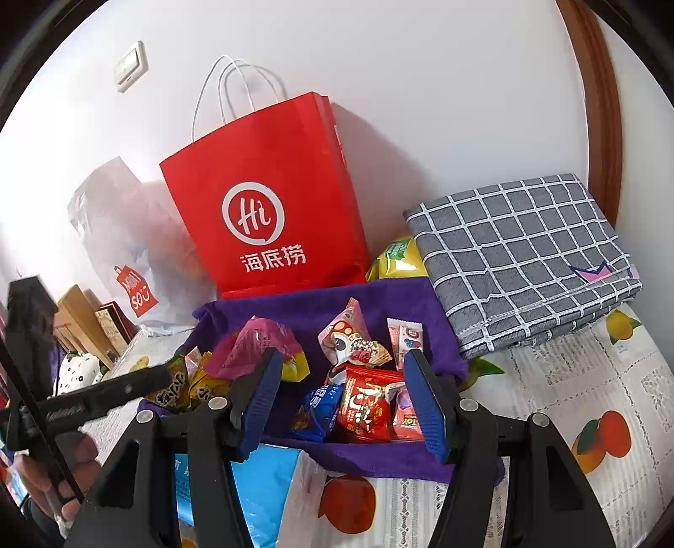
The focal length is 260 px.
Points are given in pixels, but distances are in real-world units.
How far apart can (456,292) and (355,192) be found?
0.21 metres

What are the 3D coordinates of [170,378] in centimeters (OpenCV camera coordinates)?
(-12.9, 6.9, 15.5)

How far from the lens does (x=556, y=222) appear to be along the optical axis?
0.902 ft

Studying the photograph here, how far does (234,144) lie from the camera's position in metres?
0.24

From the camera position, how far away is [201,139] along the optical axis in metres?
0.24

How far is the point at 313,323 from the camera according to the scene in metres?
0.33

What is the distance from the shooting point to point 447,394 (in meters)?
0.08

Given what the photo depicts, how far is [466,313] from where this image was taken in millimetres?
235

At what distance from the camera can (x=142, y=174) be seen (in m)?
0.36

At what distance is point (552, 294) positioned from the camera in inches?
8.71

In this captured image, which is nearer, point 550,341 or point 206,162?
point 550,341

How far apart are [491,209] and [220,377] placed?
390mm

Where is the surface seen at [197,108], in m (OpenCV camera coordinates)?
(-0.232, -0.286, 0.294)

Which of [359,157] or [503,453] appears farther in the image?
[359,157]

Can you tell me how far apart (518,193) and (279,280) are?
0.37 meters

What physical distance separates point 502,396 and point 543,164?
0.37 meters

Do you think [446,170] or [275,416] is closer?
[275,416]
